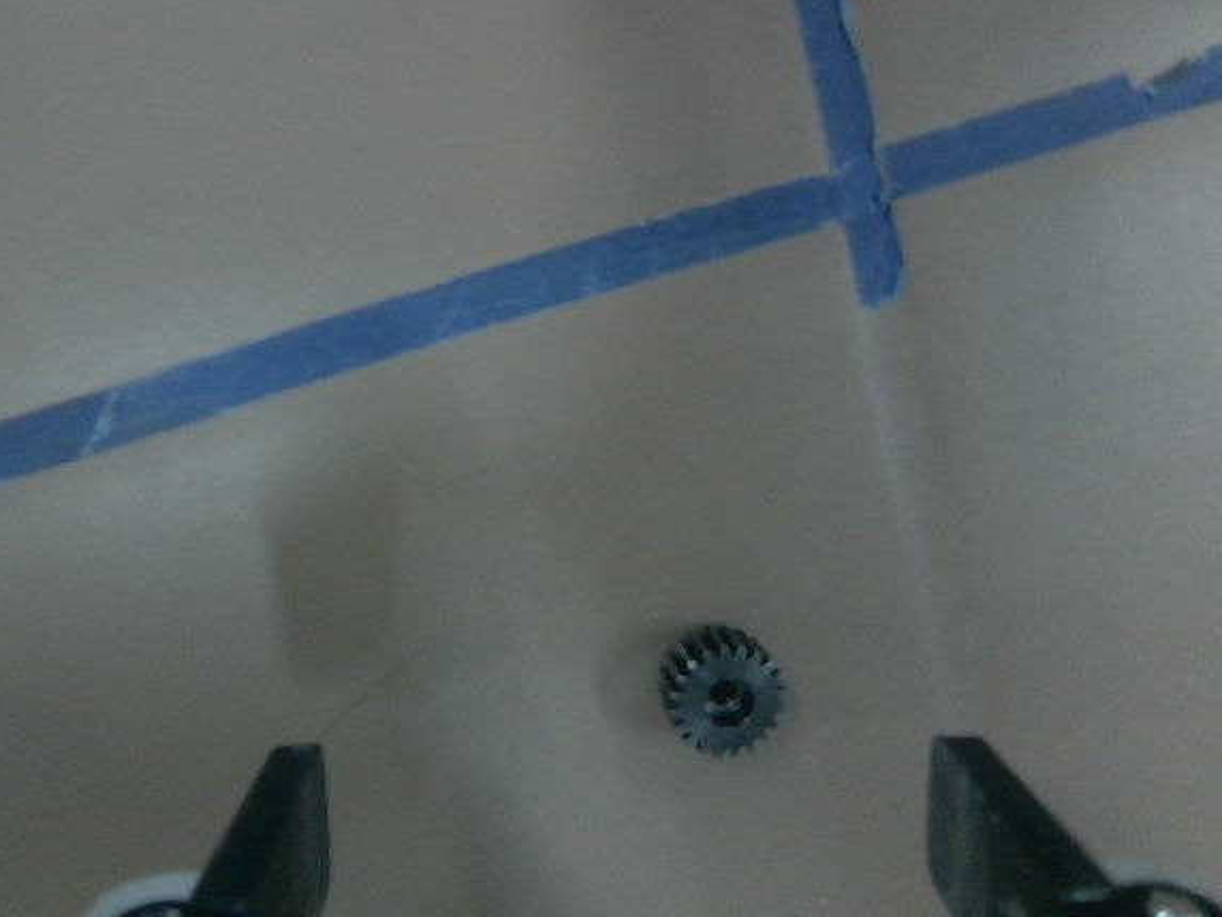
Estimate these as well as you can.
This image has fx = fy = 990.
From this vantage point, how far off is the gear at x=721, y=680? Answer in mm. 182 mm.
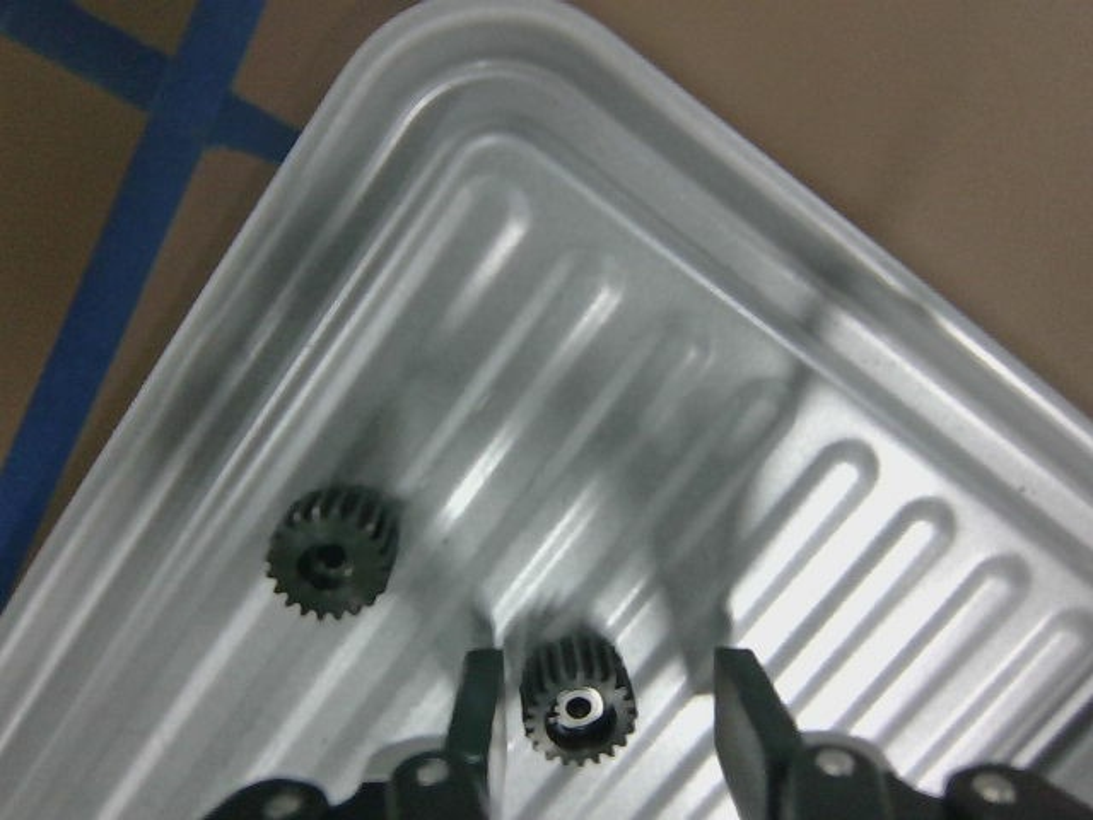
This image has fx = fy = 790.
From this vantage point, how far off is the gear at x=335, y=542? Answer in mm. 137 mm.
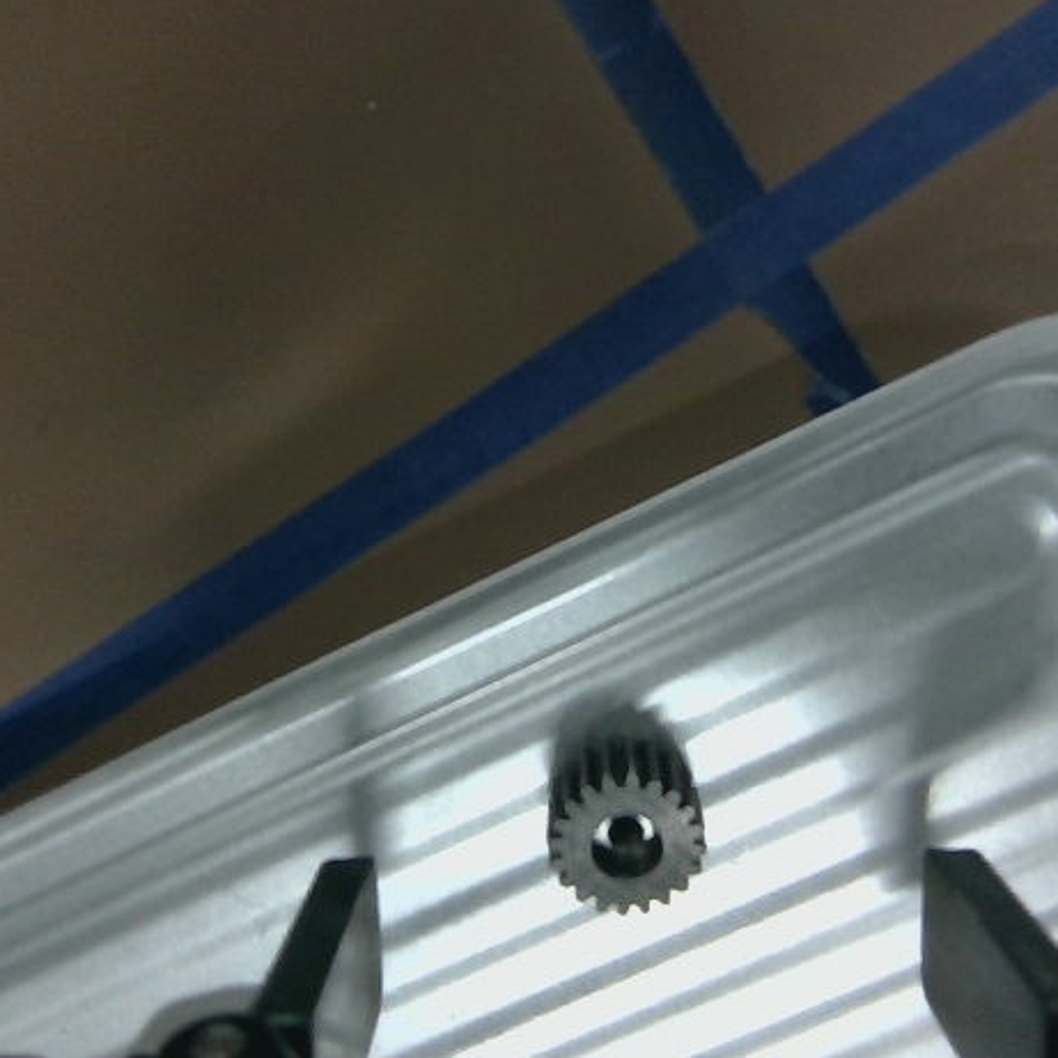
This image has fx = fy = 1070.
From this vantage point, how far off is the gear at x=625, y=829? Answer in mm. 147 mm.
